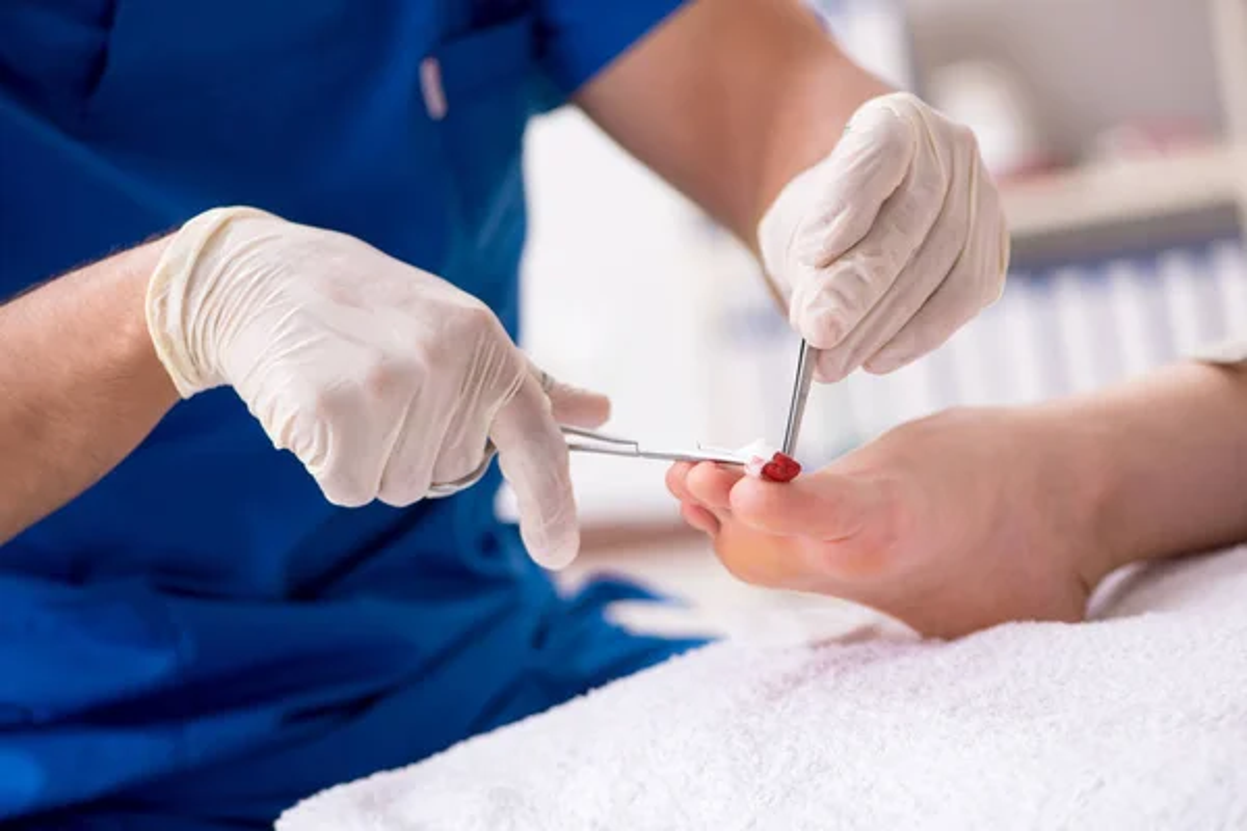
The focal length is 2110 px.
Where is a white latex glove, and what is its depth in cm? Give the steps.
Location: (364, 366)
Opposite edges: (165, 258), (568, 478)
Apparent size = sqrt((568 - 165)**2 + (478 - 258)**2) = 459 px
Physical size ~ 16.5 cm
Depth = focal length * physical size / apparent size = 2110 * 16.5 / 459 = 75.8 cm
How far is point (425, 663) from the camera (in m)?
0.928
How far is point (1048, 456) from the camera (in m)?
0.894
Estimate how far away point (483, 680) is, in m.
0.943
